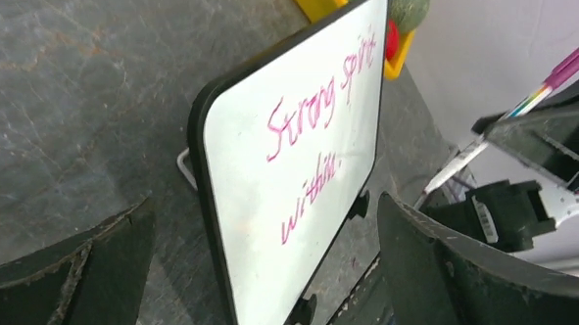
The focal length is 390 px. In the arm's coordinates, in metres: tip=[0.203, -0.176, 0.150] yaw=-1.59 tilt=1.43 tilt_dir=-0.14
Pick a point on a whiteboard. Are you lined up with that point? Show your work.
Whiteboard: at (281, 130)
Spot straight below the gripper: (211, 230)
Gap right in the picture ≈ 0.035 m
Gap up in the picture ≈ 0.064 m
Picture right, in the arm's axes = (cos(yaw), sin(yaw)) = (cos(-1.59), sin(-1.59)) = (-0.019, -1.000)
Picture up, in the arm's axes = (-sin(yaw), cos(yaw)) = (1.000, -0.019)
Move = gap right × picture right + gap up × picture up = 0.035 × (-0.019, -1.000) + 0.064 × (1.000, -0.019) = (0.063, -0.036) m
Target = tip + move = (0.203, -0.176) + (0.063, -0.036) = (0.266, -0.212) m
Length of the move = √(0.063² + (-0.036)²) = 0.073 m
Lined up (within 0.02 m)? 0.073 ≥ 0.02, so no
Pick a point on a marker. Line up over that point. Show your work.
Marker: at (527, 106)
Spot straight below the gripper: (211, 230)
Gap right in the picture ≈ 0.224 m
Gap up in the picture ≈ 0.125 m
Picture right, in the arm's axes = (cos(yaw), sin(yaw)) = (cos(-1.59), sin(-1.59)) = (-0.019, -1.000)
Picture up, in the arm's axes = (-sin(yaw), cos(yaw)) = (1.000, -0.019)
Move = gap right × picture right + gap up × picture up = 0.224 × (-0.019, -1.000) + 0.125 × (1.000, -0.019) = (0.121, -0.226) m
Target = tip + move = (0.203, -0.176) + (0.121, -0.226) = (0.324, -0.402) m
Length of the move = √(0.121² + (-0.226)²) = 0.256 m
Lined up to begin with (within 0.02 m)? 0.256 ≥ 0.02, so no
